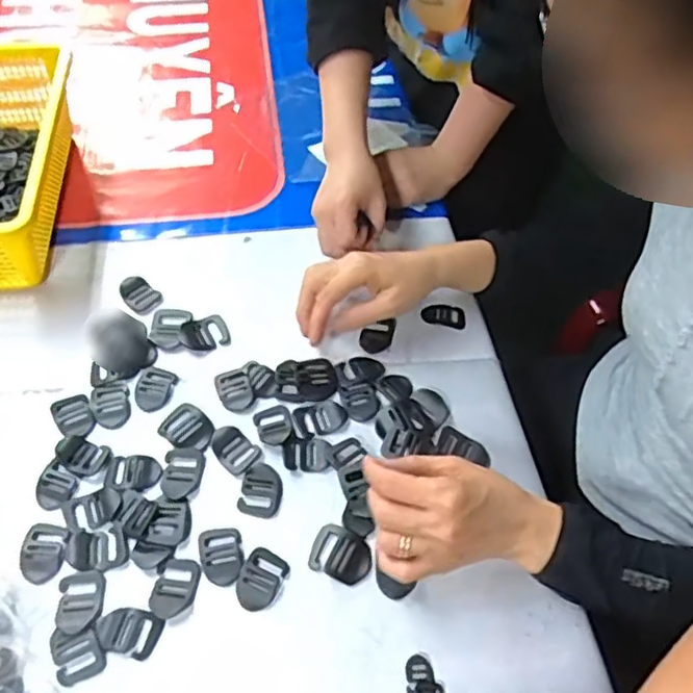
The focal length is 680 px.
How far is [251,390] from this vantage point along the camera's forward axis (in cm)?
59.2

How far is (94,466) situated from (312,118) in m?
0.48

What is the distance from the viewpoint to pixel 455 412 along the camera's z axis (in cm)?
59.0

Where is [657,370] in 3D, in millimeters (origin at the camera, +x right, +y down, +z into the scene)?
(238, 19, 522)

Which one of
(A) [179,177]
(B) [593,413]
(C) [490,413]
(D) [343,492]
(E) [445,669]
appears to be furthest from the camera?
(A) [179,177]

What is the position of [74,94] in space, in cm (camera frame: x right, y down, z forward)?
(-33.1, -30.7, 82.8)

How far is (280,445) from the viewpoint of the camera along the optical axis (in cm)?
55.8

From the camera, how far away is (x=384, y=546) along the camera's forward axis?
470 mm

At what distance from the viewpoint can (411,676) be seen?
1.528ft

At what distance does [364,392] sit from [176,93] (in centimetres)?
49.9

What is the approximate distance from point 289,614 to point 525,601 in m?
0.17

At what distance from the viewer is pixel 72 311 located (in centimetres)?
65.1

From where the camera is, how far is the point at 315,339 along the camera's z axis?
0.59 m

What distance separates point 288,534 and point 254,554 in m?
0.03

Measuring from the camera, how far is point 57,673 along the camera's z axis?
457 mm

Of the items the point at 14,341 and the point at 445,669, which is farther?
the point at 14,341

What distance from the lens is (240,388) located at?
1.951ft

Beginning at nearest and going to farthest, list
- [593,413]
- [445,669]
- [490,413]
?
[445,669]
[490,413]
[593,413]

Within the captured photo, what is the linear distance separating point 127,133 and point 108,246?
185mm

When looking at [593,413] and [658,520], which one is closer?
[658,520]

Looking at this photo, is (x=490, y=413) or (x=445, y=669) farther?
(x=490, y=413)

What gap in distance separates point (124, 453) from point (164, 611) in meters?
0.14

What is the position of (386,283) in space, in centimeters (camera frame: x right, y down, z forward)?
(3.5, -5.5, 59.0)
